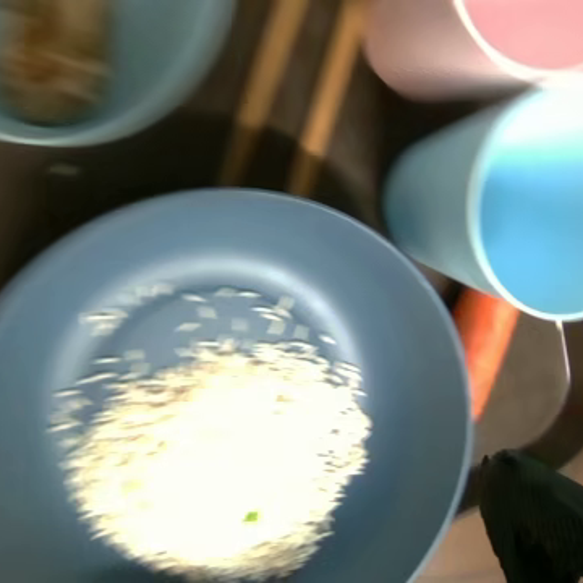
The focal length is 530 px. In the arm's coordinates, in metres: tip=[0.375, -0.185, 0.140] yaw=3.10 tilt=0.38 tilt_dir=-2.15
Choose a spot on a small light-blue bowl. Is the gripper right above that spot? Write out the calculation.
Small light-blue bowl: pixel (127, 57)
Spot straight below the gripper: (168, 327)
Gap right in the picture ≈ -0.017 m
Gap up in the picture ≈ 0.108 m
Picture right, in the arm's axes = (cos(yaw), sin(yaw)) = (cos(3.10), sin(3.10)) = (-0.999, 0.042)
Picture up, in the arm's axes = (-sin(yaw), cos(yaw)) = (-0.042, -0.999)
Move = gap right * picture right + gap up * picture up = -0.017 * (-0.999, 0.042) + 0.108 * (-0.042, -0.999) = (0.012, -0.109) m
Target = tip + move = (0.375, -0.185) + (0.012, -0.109) = (0.387, -0.294) m
Length of the move = sqrt(0.012^2 + (-0.109)^2) = 0.110 m
Lined up (within 0.02 m)? 0.110 >= 0.02, so no
